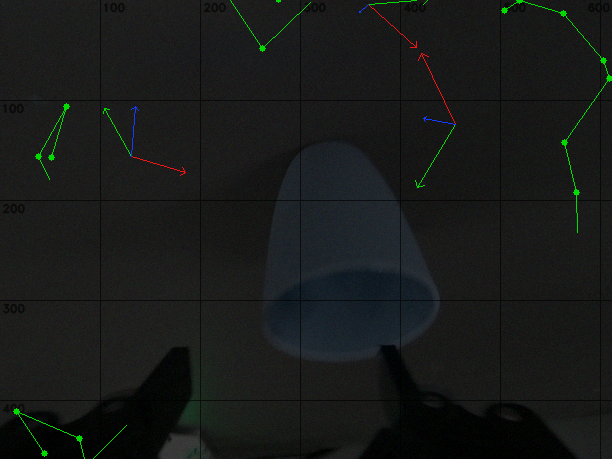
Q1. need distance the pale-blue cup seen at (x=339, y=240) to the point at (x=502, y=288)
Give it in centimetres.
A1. about 24.4 centimeters

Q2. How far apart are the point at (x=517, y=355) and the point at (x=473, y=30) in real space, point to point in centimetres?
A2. about 38.5 centimeters

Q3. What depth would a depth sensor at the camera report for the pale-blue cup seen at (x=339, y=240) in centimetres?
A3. about 15.3 centimeters

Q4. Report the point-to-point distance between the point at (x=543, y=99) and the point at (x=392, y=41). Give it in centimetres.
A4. about 9.5 centimeters

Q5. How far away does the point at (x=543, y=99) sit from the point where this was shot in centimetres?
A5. about 20.3 centimeters

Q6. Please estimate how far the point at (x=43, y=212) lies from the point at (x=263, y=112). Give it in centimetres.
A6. about 16.5 centimeters

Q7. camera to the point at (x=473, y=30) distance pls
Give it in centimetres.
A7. about 17.6 centimeters

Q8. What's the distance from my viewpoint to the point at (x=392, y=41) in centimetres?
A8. about 17.8 centimeters

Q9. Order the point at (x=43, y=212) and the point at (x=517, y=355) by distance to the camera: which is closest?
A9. the point at (x=43, y=212)

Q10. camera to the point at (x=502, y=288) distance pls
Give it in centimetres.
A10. about 33.1 centimeters

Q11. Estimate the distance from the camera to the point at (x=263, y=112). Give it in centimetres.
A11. about 20.1 centimeters

